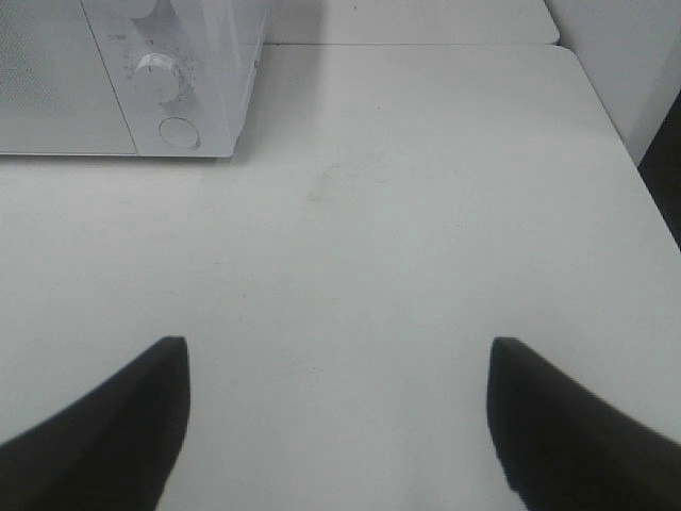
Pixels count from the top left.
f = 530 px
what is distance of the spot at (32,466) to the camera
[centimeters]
7 cm
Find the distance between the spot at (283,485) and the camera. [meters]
0.33 m
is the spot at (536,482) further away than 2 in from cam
Yes
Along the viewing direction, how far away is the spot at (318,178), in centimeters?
52 cm
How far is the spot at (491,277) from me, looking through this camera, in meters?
0.43 m
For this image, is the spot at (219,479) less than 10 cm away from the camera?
No
